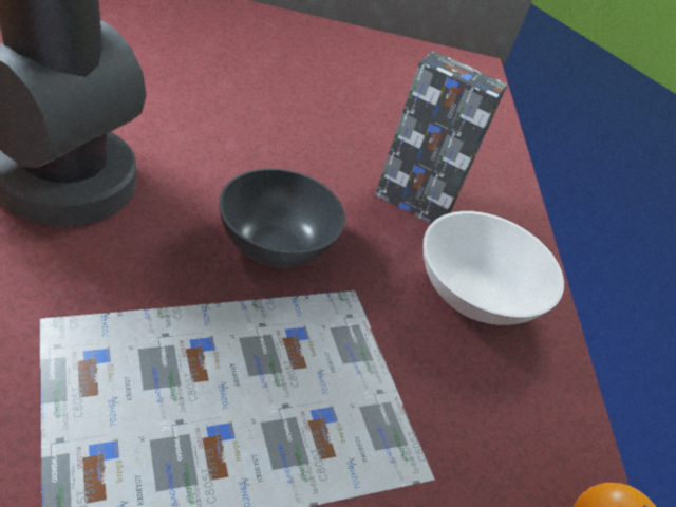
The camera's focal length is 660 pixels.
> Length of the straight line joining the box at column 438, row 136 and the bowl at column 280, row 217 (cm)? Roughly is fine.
19
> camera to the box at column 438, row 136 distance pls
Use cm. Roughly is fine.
72
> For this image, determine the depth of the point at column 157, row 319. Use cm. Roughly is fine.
60
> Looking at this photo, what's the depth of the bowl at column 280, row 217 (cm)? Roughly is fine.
72
